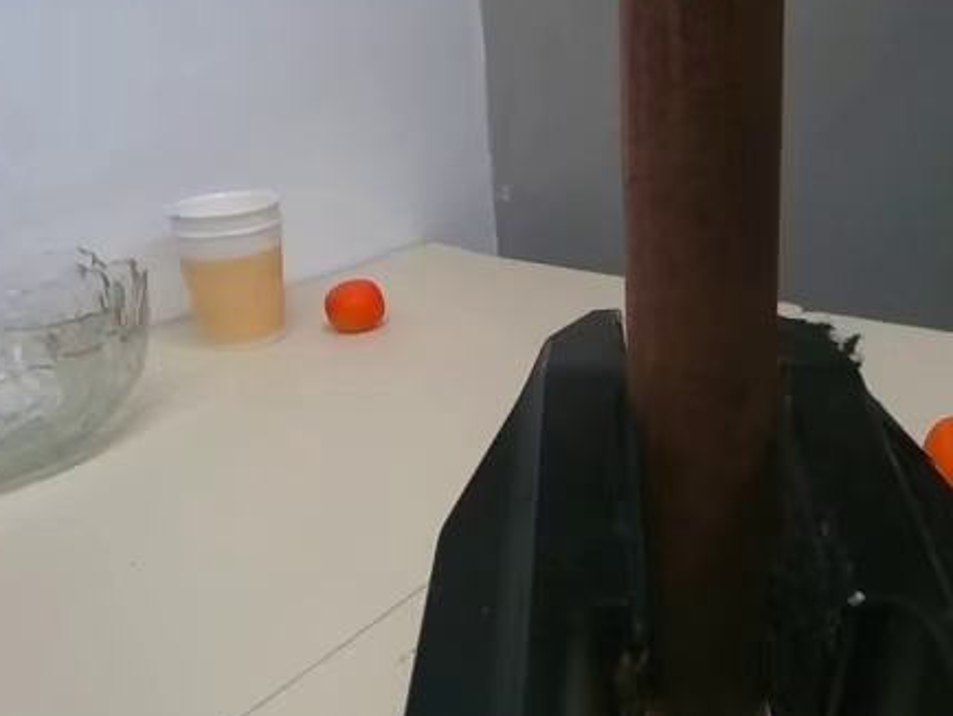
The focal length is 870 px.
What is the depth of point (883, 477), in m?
0.06
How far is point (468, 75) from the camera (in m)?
0.92
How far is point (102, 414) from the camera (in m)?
0.46
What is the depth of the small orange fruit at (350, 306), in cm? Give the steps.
Actual span: about 4.3 cm
Endpoints: (326, 306), (385, 306)
Span in the image = 385 - 326 = 59 px
Distance = focal length * actual span / span in the image = 870 * 4.3 / 59 = 63.4 cm
